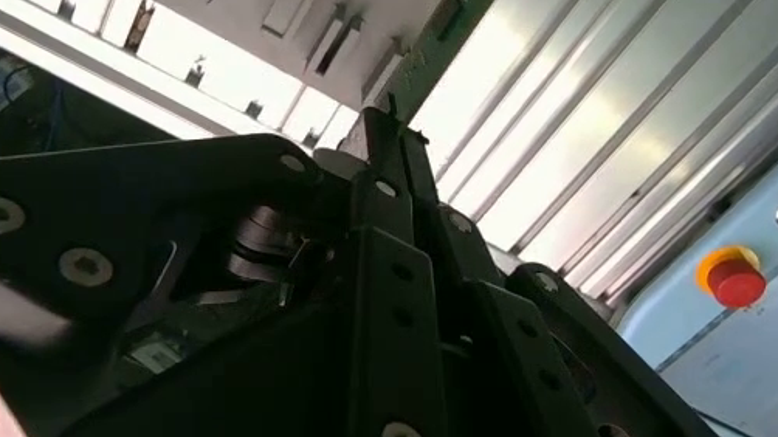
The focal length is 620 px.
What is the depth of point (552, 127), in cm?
37.2
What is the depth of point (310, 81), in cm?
35.5
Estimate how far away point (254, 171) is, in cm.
11.0
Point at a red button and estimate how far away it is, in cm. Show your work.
Pixel: (736, 282)
Edge pixels: (717, 265), (754, 302)
Size in pixels = sqrt((754 - 717)^2 + (302 - 265)^2) = 52 px
Physical size: about 3.0 cm
Distance = focal length * physical size / size in pixels = 620 * 3.0 / 52 = 35.8 cm
